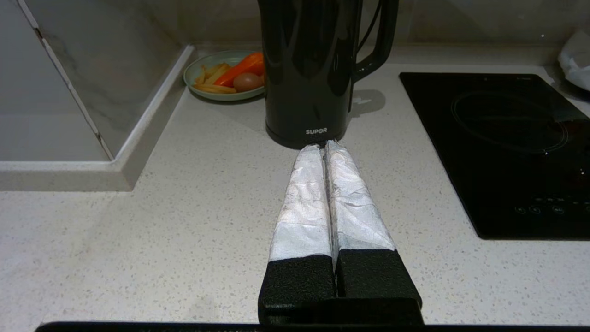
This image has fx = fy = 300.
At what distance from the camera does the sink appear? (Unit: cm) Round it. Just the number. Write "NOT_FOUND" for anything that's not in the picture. NOT_FOUND
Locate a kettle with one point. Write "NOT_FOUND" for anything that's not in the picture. 313,68
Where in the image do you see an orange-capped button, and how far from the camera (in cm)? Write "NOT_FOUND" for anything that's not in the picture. NOT_FOUND
